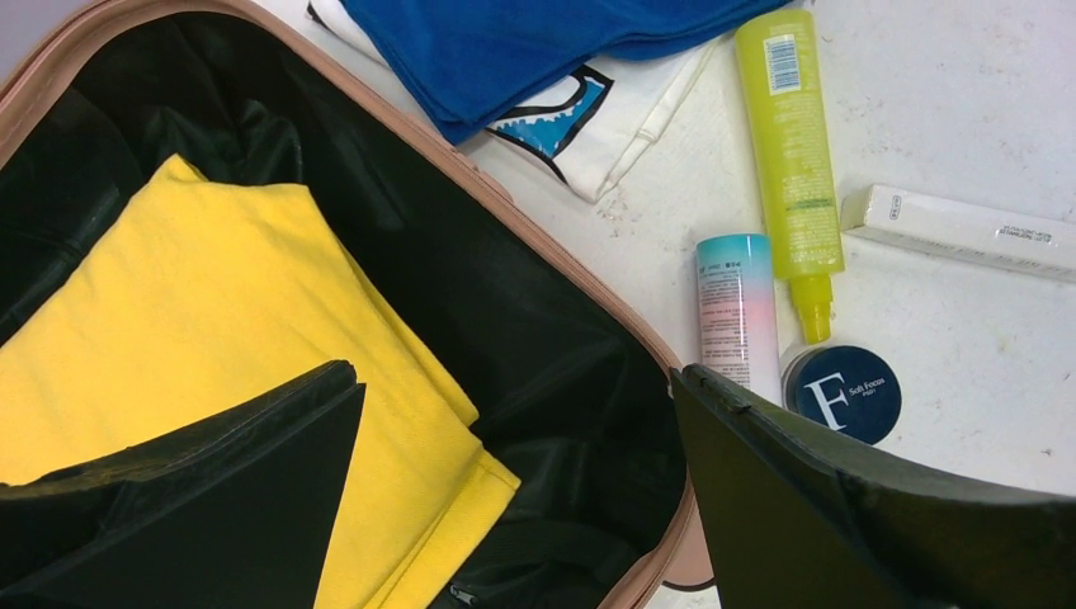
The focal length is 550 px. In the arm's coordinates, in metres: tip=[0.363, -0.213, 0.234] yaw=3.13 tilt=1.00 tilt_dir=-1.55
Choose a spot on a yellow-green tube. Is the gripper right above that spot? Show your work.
Yellow-green tube: at (774, 37)
Spot straight below the gripper: (545, 374)
Error right in the image ≈ 0.143 m
Error up in the image ≈ 0.212 m
Image right, in the arm's axes = (cos(yaw), sin(yaw)) = (cos(3.13), sin(3.13)) = (-1.000, 0.012)
Image up, in the arm's axes = (-sin(yaw), cos(yaw)) = (-0.012, -1.000)
Move = error right × image right + error up × image up = 0.143 × (-1.000, 0.012) + 0.212 × (-0.012, -1.000) = (-0.146, -0.210) m
New position = tip + move = (0.363, -0.213) + (-0.146, -0.210) = (0.217, -0.423) m
Length of the move = √((-0.146)² + (-0.210)²) = 0.256 m
Lined up (within 0.02 m)? 0.256 ≥ 0.02, so no
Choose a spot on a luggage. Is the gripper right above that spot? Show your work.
Luggage: at (147, 79)
Spot straight below the gripper: (545, 374)
Error right in the image ≈ -0.238 m
Error up in the image ≈ 0.172 m
Image right, in the arm's axes = (cos(yaw), sin(yaw)) = (cos(3.13), sin(3.13)) = (-1.000, 0.012)
Image up, in the arm's axes = (-sin(yaw), cos(yaw)) = (-0.012, -1.000)
Move = error right × image right + error up × image up = -0.238 × (-1.000, 0.012) + 0.172 × (-0.012, -1.000) = (0.236, -0.175) m
New position = tip + move = (0.363, -0.213) + (0.236, -0.175) = (0.599, -0.388) m
Length of the move = √(0.236² + (-0.175)²) = 0.294 m
Lined up (within 0.02 m)? 0.294 ≥ 0.02, so no
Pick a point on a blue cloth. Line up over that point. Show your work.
Blue cloth: at (476, 53)
Spot straight below the gripper: (545, 374)
Error right in the image ≈ -0.046 m
Error up in the image ≈ 0.203 m
Image right, in the arm's axes = (cos(yaw), sin(yaw)) = (cos(3.13), sin(3.13)) = (-1.000, 0.012)
Image up, in the arm's axes = (-sin(yaw), cos(yaw)) = (-0.012, -1.000)
Move = error right × image right + error up × image up = -0.046 × (-1.000, 0.012) + 0.203 × (-0.012, -1.000) = (0.044, -0.204) m
New position = tip + move = (0.363, -0.213) + (0.044, -0.204) = (0.407, -0.417) m
Length of the move = √(0.044² + (-0.204)²) = 0.209 m
Already lined up (within 0.02 m)? 0.209 ≥ 0.02, so no
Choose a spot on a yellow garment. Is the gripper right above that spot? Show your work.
Yellow garment: at (218, 297)
Spot straight below the gripper: (545, 374)
Error right in the image ≈ -0.173 m
Error up in the image ≈ 0.039 m
Image right, in the arm's axes = (cos(yaw), sin(yaw)) = (cos(3.13), sin(3.13)) = (-1.000, 0.012)
Image up, in the arm's axes = (-sin(yaw), cos(yaw)) = (-0.012, -1.000)
Move = error right × image right + error up × image up = -0.173 × (-1.000, 0.012) + 0.039 × (-0.012, -1.000) = (0.173, -0.041) m
New position = tip + move = (0.363, -0.213) + (0.173, -0.041) = (0.536, -0.254) m
Length of the move = √(0.173² + (-0.041)²) = 0.178 m
Lined up (within 0.02 m)? 0.178 ≥ 0.02, so no
